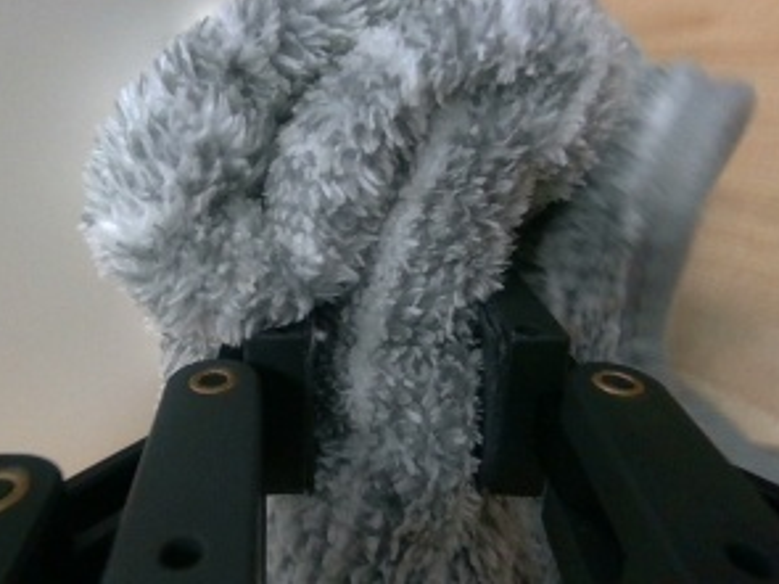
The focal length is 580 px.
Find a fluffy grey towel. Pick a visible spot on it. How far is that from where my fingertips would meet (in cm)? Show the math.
Where the fingertips would meet: at (369, 300), depth ≈ 11.2 cm
Fluffy grey towel: at (413, 93), depth ≈ 7.6 cm
Forward = object depth - fingertip depth = 7.6 - 11.2 = -3.6 cm
Right of the fingertips ≈ 0.3 cm
Down from the fingertips ≈ -3.0 cm
Total distance = sqrt(forward^2 + right^2 + down^2) = sqrt((-3.6)^2 + 0.3^2 + (-3.0)^2) = 4.7 cm
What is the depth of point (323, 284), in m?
0.081
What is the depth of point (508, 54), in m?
0.078
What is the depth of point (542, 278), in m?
0.097
